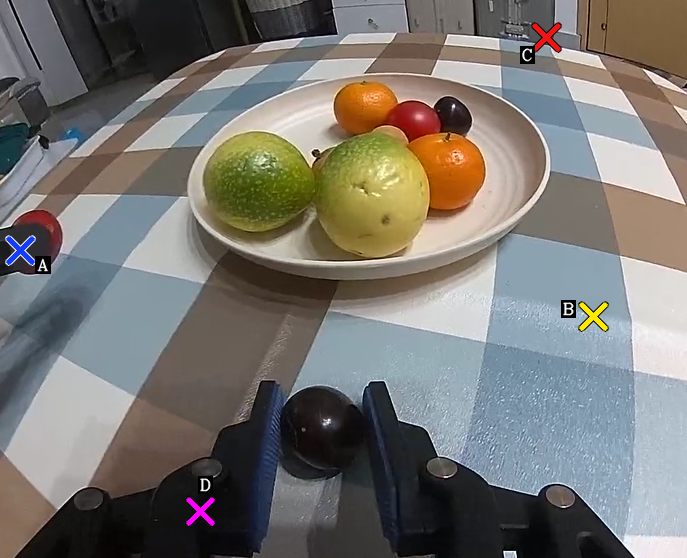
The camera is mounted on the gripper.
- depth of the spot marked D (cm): 6
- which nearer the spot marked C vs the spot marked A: spot marked A
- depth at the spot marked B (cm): 14
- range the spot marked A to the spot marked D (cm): 13
